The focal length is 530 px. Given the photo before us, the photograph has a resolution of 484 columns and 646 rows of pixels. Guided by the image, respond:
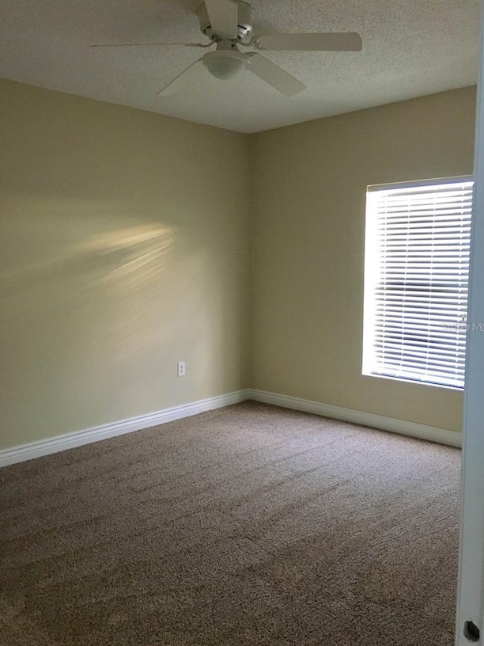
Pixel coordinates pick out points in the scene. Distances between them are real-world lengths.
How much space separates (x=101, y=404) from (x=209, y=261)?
5.03 ft

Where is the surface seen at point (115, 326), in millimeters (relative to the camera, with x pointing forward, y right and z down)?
(3996, -949, 27)

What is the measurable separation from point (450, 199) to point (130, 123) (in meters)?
2.38

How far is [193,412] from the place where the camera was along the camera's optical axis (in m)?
4.57

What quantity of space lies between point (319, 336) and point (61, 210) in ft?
7.43

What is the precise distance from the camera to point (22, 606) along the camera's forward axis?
6.74 ft

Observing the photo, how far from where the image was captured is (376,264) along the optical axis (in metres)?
4.18

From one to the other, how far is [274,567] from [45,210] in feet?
8.59

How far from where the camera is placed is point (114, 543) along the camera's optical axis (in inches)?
99.0

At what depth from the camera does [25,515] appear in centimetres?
277

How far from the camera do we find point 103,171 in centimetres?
383

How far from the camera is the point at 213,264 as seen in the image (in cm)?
468

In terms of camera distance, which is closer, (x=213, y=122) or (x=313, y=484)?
(x=313, y=484)

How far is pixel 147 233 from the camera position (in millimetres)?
4140

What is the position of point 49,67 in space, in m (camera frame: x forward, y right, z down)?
(3.09, -1.12, -1.48)

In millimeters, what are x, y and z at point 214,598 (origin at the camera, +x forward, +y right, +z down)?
(2108, -109, 1094)

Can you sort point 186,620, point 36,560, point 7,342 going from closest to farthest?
point 186,620 < point 36,560 < point 7,342

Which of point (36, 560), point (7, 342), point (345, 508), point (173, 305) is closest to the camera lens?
point (36, 560)

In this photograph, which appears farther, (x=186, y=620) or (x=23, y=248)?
(x=23, y=248)

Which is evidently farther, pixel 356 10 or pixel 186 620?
pixel 356 10

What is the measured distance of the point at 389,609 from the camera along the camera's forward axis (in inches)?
80.6

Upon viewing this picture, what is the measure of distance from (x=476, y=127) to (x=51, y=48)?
282 centimetres

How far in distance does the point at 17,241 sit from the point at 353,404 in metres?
2.78
